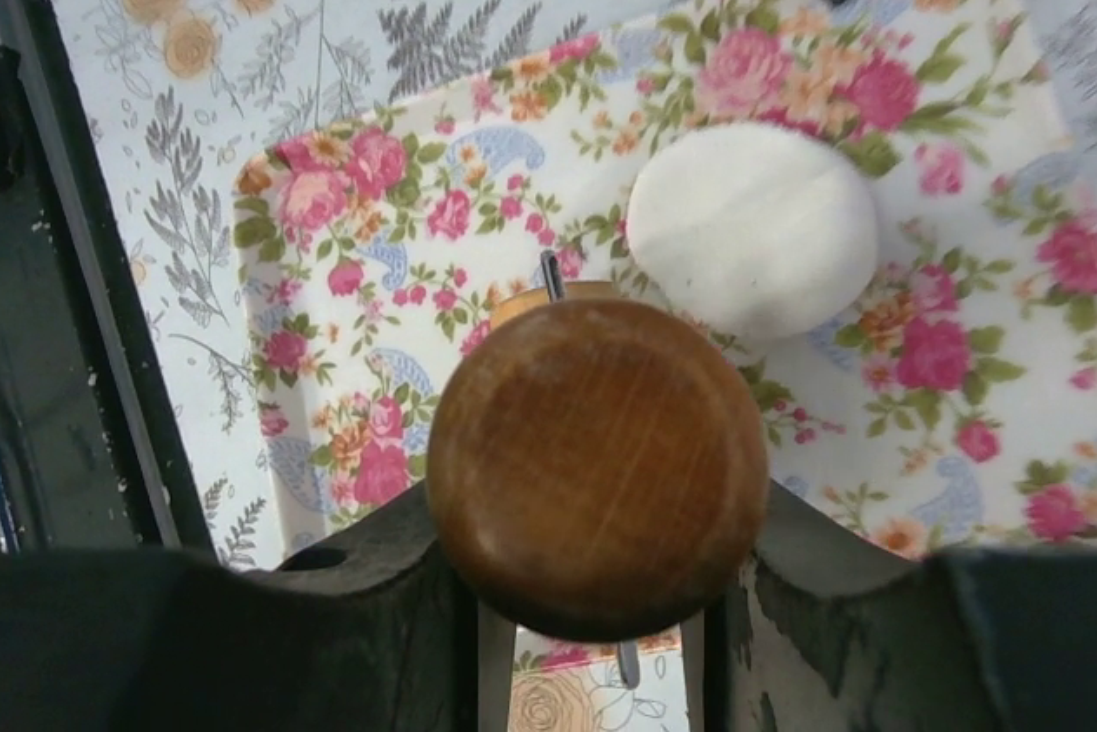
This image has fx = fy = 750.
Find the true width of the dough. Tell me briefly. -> Something like 8.5 cm.
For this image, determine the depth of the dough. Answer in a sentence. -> It's about 26.1 cm away.
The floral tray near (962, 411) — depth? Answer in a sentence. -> It's 24.3 cm away.
